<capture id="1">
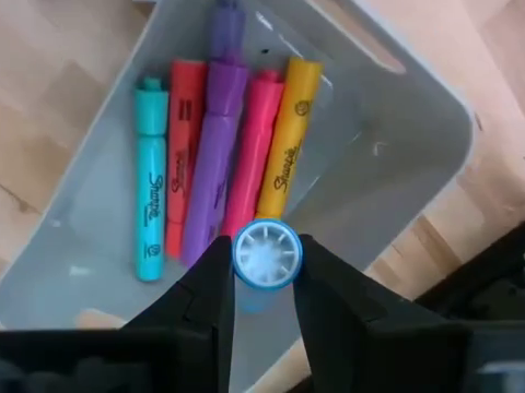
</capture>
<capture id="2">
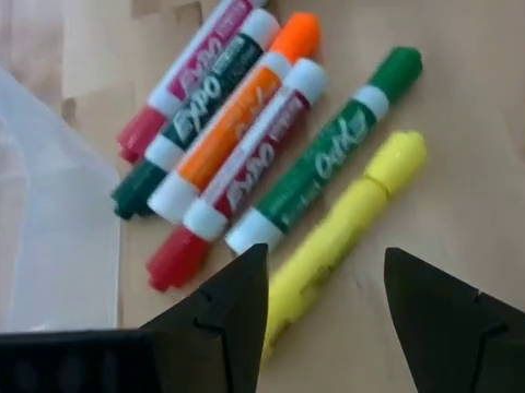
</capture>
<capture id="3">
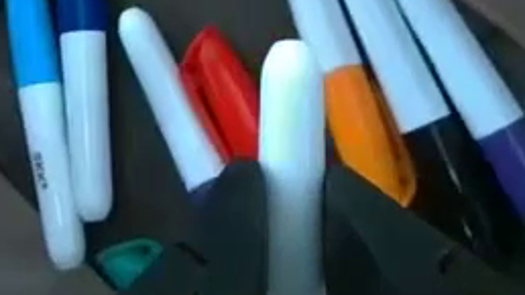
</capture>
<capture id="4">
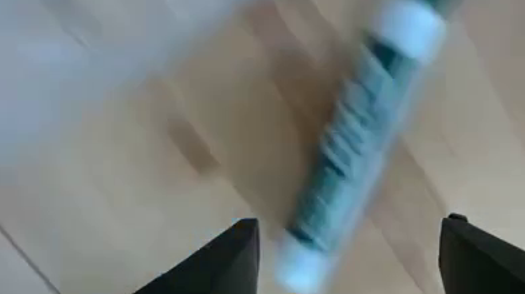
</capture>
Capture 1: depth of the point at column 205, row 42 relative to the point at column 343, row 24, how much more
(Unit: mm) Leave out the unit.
39
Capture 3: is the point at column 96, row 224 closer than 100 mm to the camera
No.
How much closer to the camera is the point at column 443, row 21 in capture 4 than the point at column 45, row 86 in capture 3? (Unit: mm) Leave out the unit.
58
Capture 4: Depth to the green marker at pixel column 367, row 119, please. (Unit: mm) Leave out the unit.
131
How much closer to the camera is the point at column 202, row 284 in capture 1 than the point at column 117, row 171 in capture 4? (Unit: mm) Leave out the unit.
85
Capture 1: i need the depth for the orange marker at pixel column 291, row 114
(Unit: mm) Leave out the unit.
192
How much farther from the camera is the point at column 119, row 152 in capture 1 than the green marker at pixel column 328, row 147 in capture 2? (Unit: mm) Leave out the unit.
55
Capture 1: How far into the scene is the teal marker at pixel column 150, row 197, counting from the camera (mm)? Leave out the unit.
202
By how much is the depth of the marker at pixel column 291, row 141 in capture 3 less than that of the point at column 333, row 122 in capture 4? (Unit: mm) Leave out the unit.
35
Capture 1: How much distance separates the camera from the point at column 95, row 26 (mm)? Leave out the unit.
176
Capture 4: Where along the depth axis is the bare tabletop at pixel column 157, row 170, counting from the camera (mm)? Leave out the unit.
155
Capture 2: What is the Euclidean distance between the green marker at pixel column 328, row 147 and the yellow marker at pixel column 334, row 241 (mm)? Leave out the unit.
40
